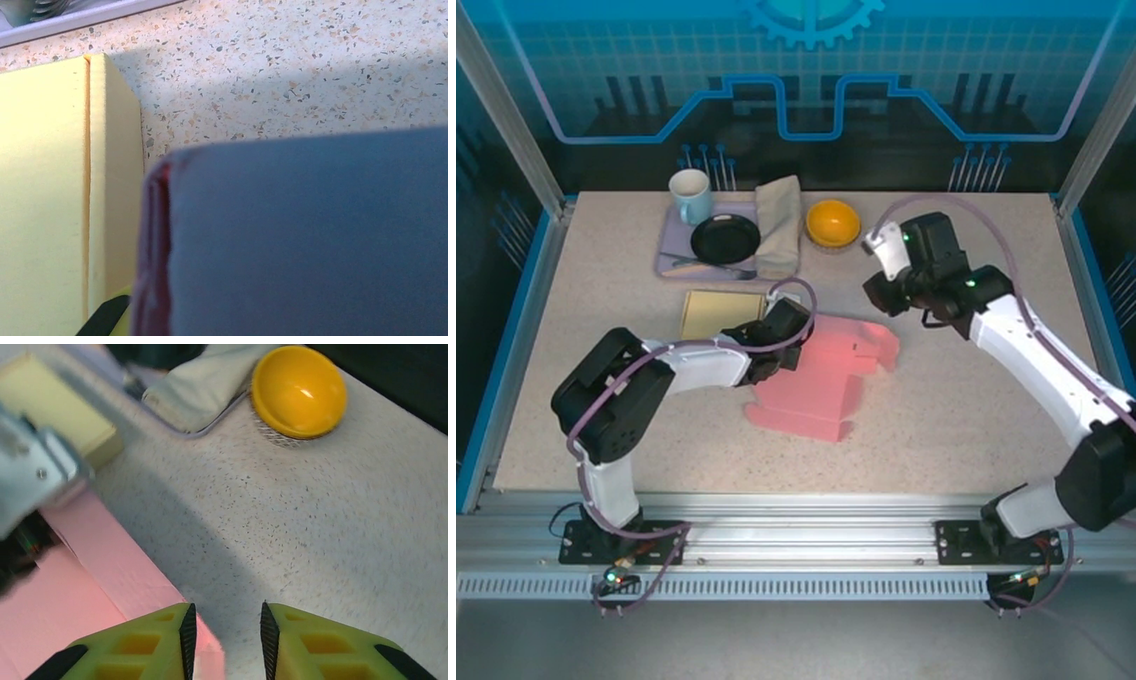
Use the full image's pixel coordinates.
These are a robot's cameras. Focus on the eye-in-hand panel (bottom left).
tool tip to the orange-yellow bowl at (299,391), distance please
Something like 321 mm.

